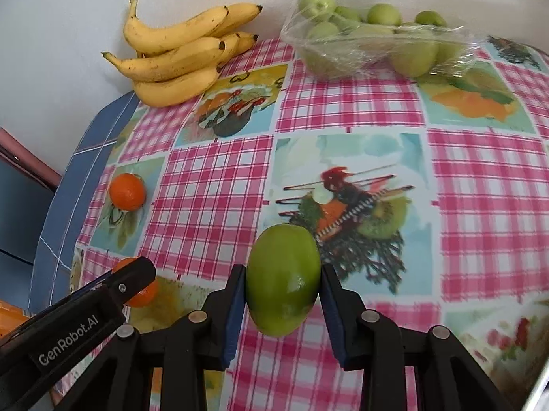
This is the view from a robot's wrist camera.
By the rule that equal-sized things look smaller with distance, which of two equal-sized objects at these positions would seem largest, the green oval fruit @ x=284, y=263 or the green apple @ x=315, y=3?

The green oval fruit.

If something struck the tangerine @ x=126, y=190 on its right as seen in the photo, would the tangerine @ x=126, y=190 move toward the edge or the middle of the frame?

The edge.

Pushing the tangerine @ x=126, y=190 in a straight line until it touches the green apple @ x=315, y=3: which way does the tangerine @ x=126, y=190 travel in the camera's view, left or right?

Right.

